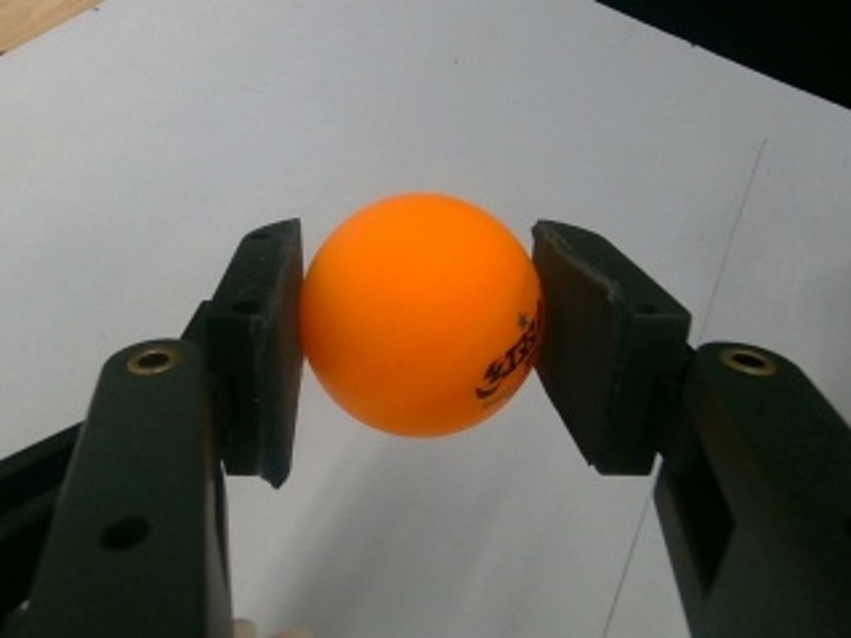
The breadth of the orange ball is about 0.037m.
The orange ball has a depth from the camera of 0.078m.
